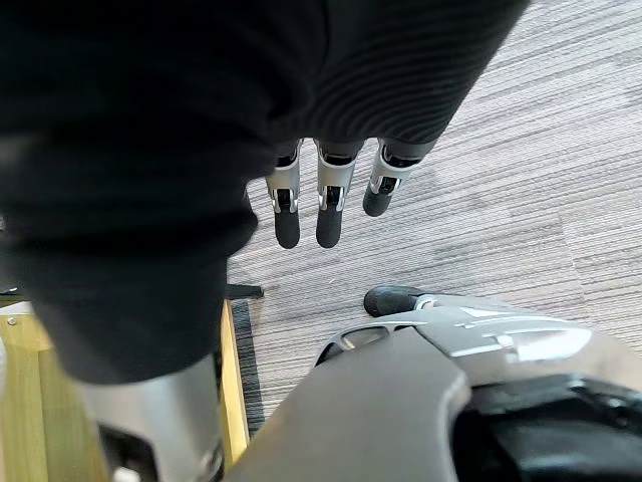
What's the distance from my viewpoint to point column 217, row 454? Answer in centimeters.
6.8 cm
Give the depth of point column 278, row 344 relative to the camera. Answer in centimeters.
58.1 cm
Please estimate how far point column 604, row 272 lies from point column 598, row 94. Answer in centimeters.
27.2 cm
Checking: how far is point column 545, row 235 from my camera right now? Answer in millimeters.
459 mm
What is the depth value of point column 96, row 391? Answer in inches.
2.1 in
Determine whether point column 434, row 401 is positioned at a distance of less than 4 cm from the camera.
no
